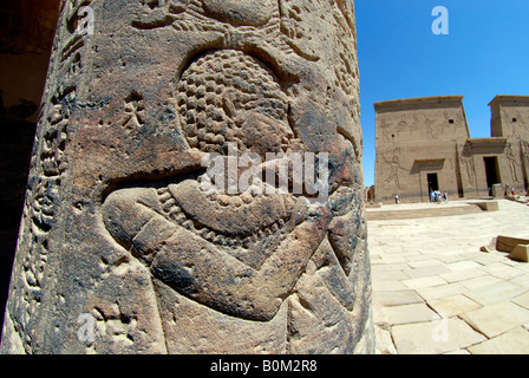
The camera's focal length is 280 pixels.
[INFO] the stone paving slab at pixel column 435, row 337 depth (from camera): 240.1cm
